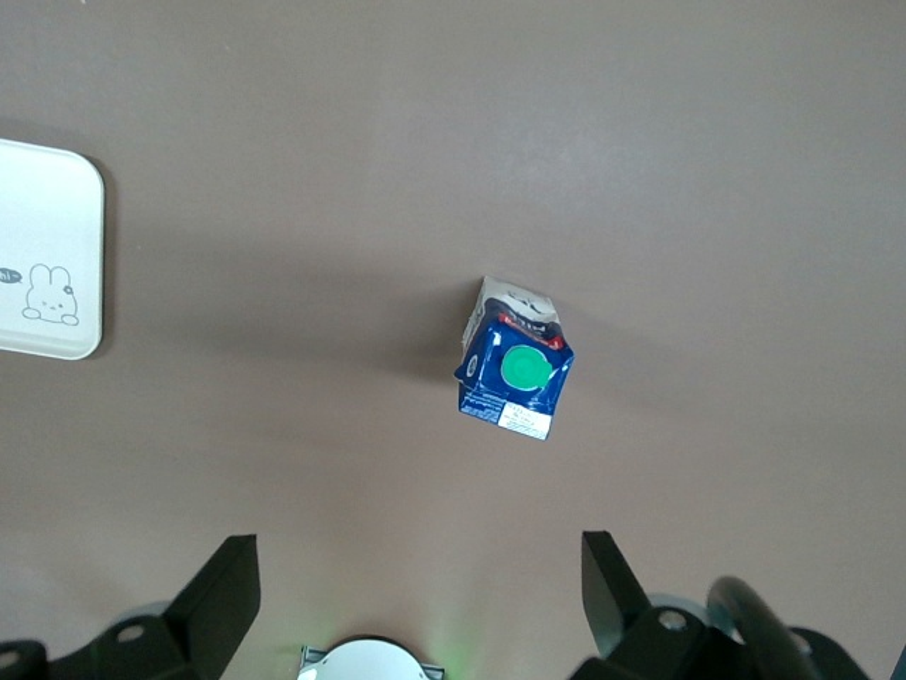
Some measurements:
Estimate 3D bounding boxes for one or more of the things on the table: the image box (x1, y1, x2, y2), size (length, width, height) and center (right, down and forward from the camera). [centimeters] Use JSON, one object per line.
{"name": "blue milk carton", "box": [454, 276, 573, 439], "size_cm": [8.4, 7.7, 20.4], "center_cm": [4.5, -0.2, 49.4]}

